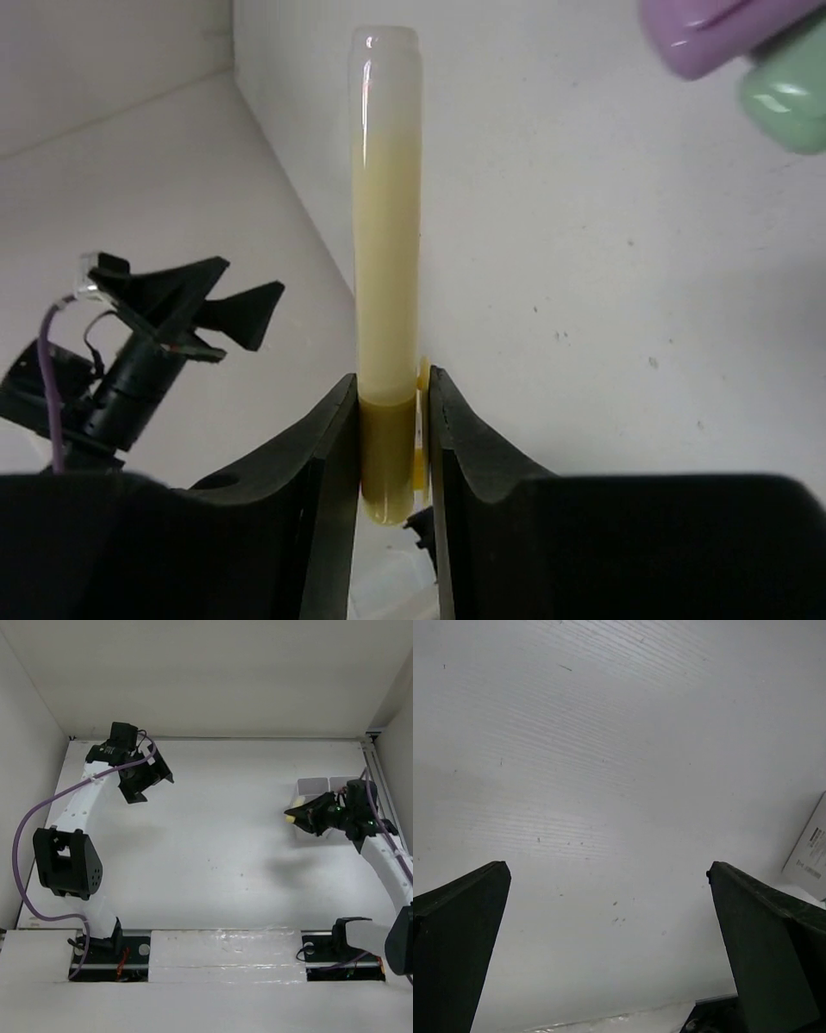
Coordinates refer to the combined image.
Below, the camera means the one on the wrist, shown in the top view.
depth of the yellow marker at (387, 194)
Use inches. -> 4 in
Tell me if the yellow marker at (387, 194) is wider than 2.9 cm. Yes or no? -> no
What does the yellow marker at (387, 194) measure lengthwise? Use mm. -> 111 mm
